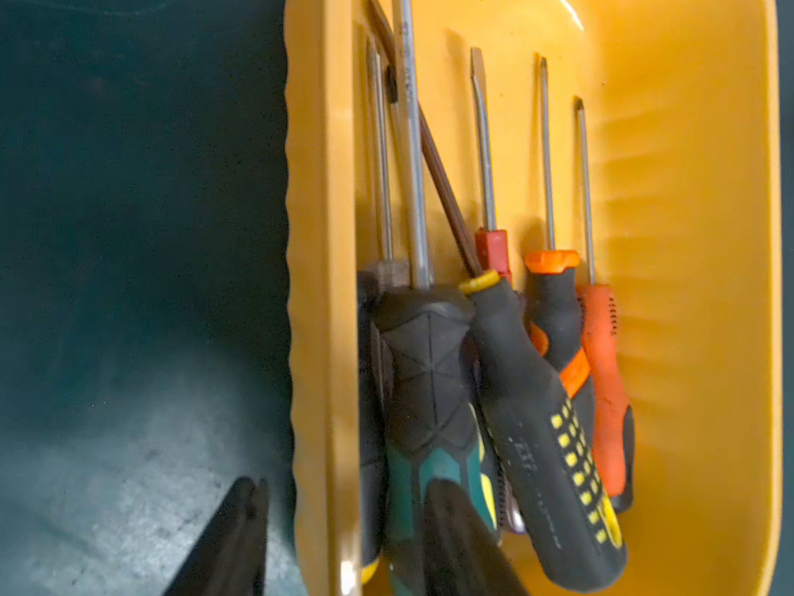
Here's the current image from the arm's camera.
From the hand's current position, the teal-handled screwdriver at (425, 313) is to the right.
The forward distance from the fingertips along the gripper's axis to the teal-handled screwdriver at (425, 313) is 49 mm.
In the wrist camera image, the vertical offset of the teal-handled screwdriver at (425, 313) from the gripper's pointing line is 9 mm up.
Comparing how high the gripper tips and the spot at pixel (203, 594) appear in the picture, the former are higher.
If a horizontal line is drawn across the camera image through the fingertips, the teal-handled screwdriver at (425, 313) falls above it.
